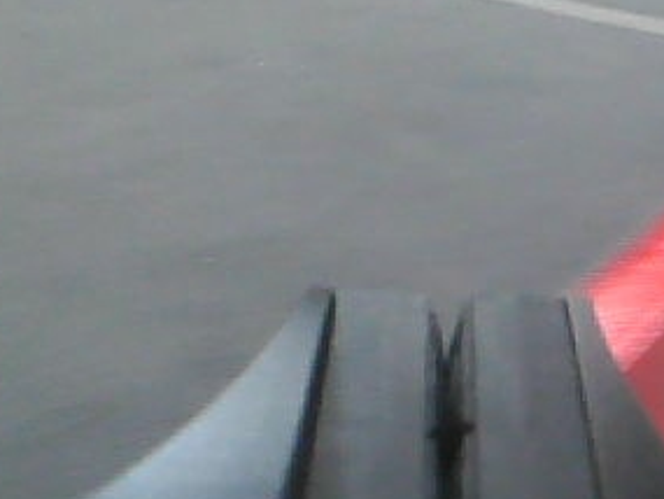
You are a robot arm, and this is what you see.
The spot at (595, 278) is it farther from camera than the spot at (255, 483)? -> yes
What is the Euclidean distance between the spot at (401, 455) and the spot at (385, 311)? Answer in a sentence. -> It comes to 2.4 cm.
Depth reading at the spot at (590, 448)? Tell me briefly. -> Roughly 9.8 cm.
